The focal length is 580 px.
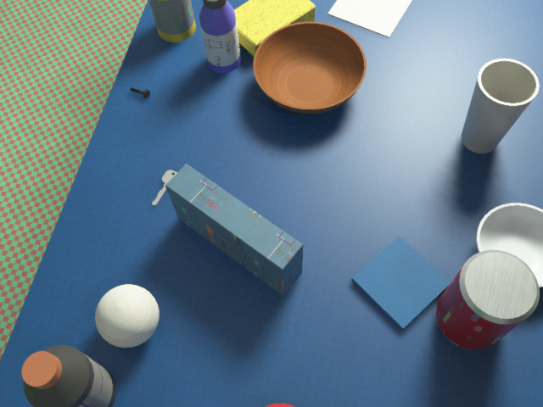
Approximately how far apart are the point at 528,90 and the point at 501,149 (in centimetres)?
9.8

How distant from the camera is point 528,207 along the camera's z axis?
0.67 meters

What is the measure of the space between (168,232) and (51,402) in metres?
0.25

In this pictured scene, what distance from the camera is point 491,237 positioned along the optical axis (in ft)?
2.23

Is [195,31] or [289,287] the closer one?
[289,287]

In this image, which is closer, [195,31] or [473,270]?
[473,270]

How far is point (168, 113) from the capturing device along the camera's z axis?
0.79m

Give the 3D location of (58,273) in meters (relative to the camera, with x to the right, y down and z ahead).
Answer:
(-0.251, 0.083, 0.684)

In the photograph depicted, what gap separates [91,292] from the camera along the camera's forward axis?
0.67 m

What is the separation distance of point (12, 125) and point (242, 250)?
1.57 metres

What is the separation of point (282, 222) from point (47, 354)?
0.31 m

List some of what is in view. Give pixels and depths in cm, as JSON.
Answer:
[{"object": "bowl", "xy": [515, 234], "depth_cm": 68.3}, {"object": "cup", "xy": [492, 112], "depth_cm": 65.6}, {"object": "box", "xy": [236, 229], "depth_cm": 60.9}, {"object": "sponge", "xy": [268, 19], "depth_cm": 81.2}]

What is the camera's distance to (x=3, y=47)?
6.869 ft

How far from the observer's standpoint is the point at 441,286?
2.139 ft

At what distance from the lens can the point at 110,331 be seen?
23.34 inches

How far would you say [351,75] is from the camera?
0.78 metres

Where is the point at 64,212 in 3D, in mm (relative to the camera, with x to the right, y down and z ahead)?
(-257, 11, 721)

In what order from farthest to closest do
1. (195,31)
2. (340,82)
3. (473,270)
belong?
(195,31) → (340,82) → (473,270)
